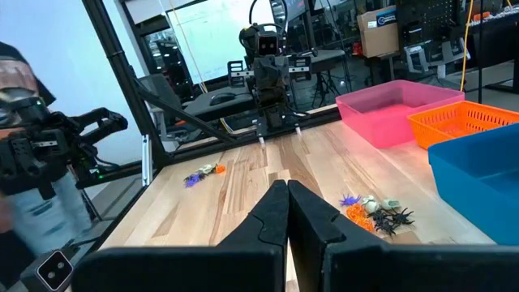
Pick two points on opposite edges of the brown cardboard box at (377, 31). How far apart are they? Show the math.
Real size ≈ 27.9 cm
Opposite edges: (361, 35), (396, 28)
Size in pixels = √((396 − 361)² + (35 − 28)²) = 36 px
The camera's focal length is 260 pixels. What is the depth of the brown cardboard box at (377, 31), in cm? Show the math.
Distance = focal length × real size / size in pixels = 260 × 27.9 / 36 = 201.5 cm
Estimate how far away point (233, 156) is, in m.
0.72
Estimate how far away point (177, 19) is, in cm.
311.2
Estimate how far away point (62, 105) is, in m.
2.53
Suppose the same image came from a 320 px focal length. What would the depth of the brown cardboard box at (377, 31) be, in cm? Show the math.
Distance = focal length × real size / size in pixels = 320 × 27.9 / 36 = 248.0 cm
